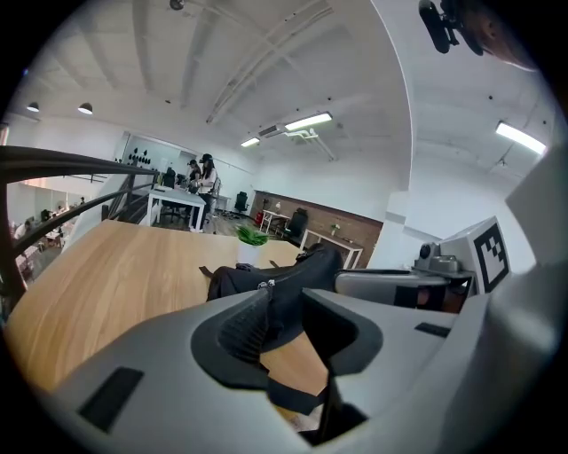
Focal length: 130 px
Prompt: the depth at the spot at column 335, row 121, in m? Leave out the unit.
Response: 2.485

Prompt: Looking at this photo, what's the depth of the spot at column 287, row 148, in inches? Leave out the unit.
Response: 174.3

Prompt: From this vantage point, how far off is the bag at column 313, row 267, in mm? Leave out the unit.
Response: 321

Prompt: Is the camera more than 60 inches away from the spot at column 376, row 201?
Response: yes

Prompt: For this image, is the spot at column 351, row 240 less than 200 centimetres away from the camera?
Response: no

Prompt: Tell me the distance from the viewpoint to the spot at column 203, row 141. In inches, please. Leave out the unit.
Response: 175.9

